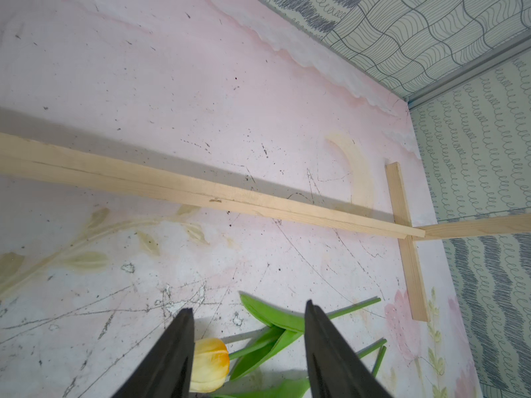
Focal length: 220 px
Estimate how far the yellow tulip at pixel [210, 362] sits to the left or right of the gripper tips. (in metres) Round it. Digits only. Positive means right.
-0.03
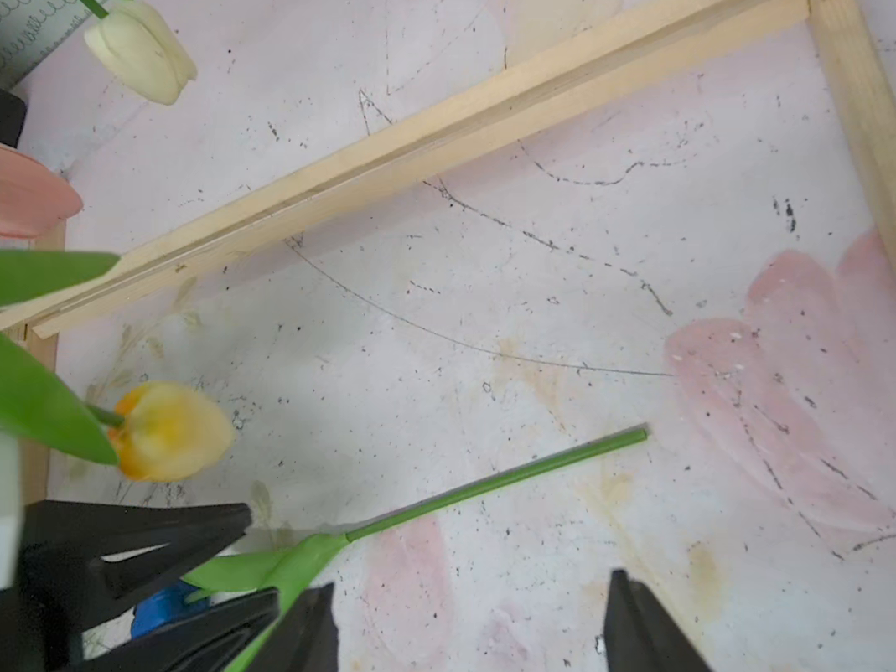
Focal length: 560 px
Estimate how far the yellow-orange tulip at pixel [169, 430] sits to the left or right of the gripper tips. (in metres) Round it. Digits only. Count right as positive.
-0.11
